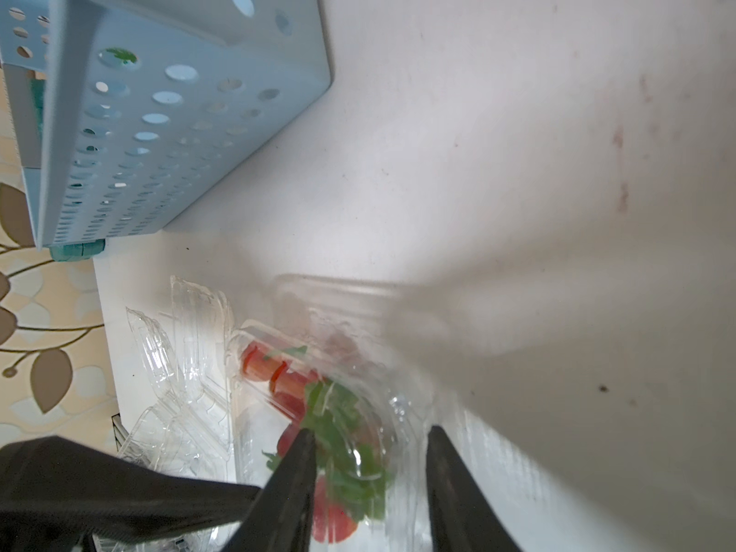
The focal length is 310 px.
Input: I want to know how far the spot at <311, 372> is from the camera. Tell me briefly.
Output: Looks like 13 cm.
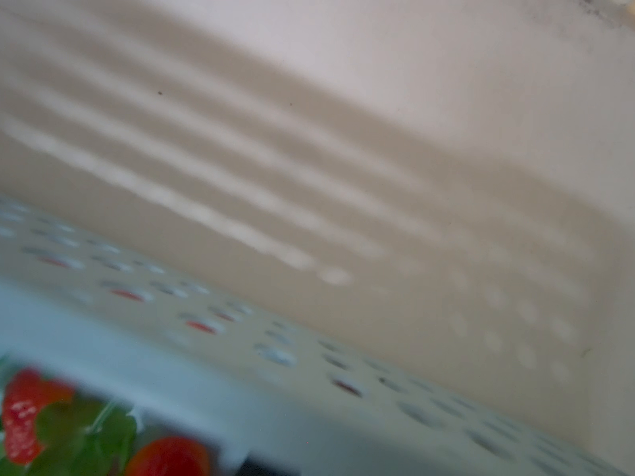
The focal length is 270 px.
Input: I want to know how far the spot at <158, 52> is from the camera. Tell me briefly.
Output: Looks like 12 cm.
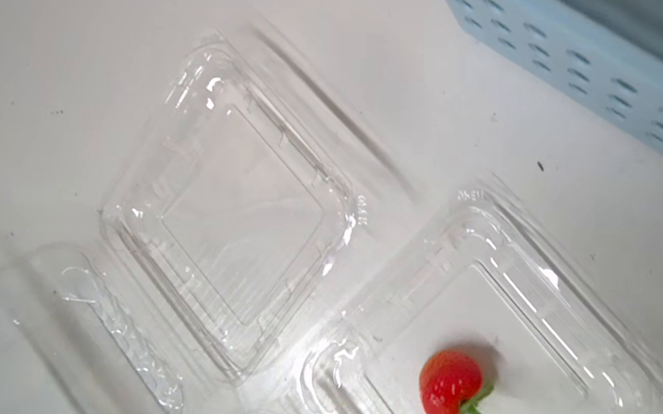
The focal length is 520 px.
Input: I want to know how far the spot at <502, 251> is from the camera. Tell me briefly.
Output: Looks like 19 cm.
